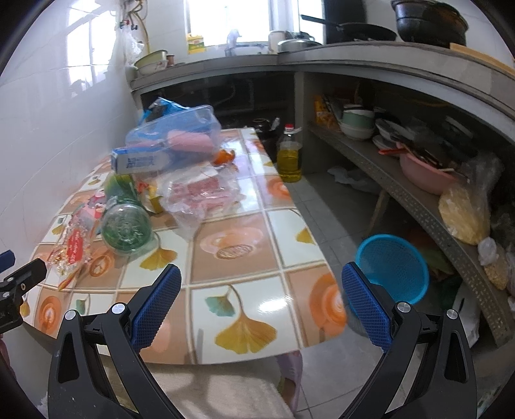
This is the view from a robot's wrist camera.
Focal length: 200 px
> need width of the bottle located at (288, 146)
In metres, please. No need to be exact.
Probably around 0.14 m.
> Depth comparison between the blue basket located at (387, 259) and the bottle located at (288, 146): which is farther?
The bottle is the more distant one.
